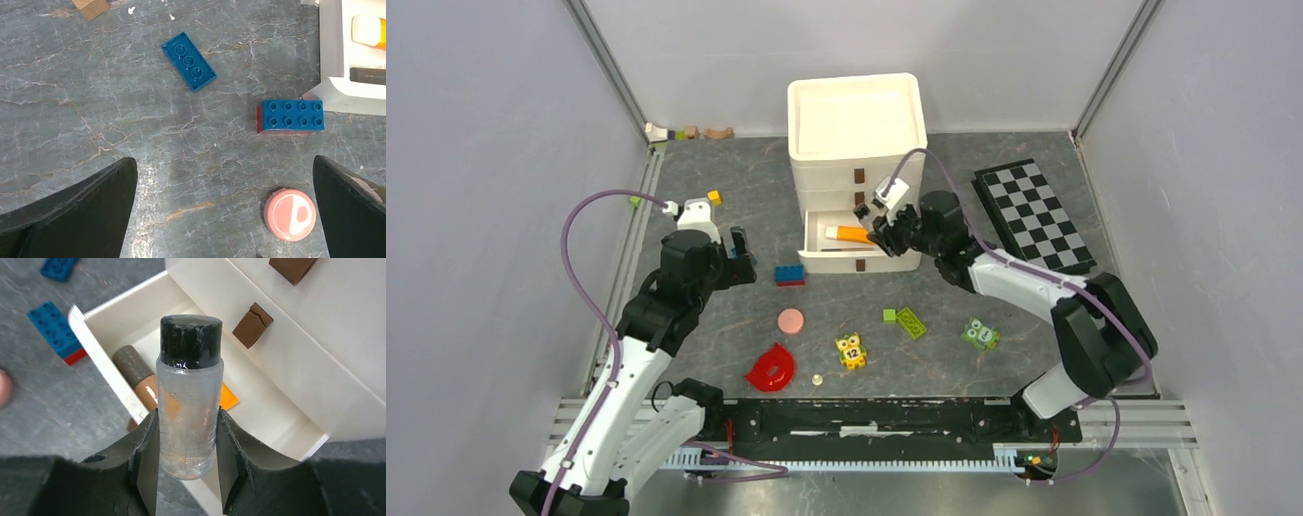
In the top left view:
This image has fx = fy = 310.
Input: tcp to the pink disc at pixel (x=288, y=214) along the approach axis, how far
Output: 2.1 inches
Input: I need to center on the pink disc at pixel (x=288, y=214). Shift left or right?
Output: Right
